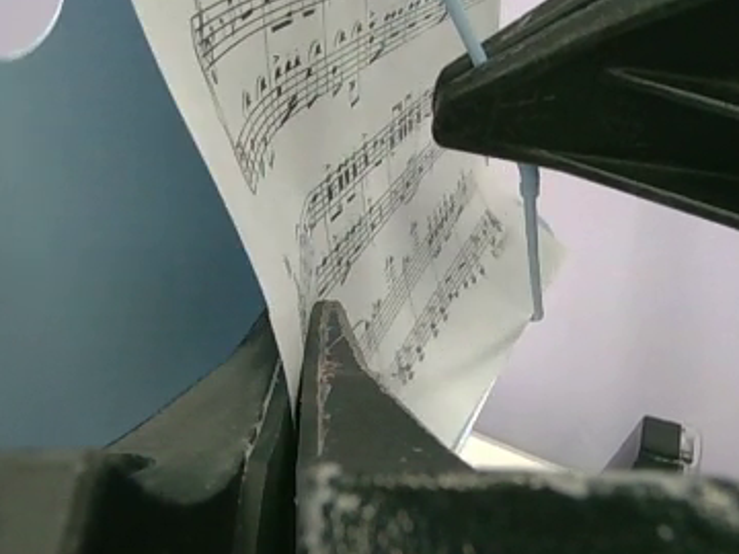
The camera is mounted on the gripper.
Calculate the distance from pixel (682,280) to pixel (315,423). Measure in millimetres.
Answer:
Around 616 millimetres
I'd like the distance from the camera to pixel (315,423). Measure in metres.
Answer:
Around 0.09 metres
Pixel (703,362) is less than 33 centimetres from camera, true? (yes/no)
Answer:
No
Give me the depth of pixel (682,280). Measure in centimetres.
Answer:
Around 65 centimetres
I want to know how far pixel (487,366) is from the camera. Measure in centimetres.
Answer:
Around 24 centimetres
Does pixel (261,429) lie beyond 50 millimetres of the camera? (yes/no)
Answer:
Yes
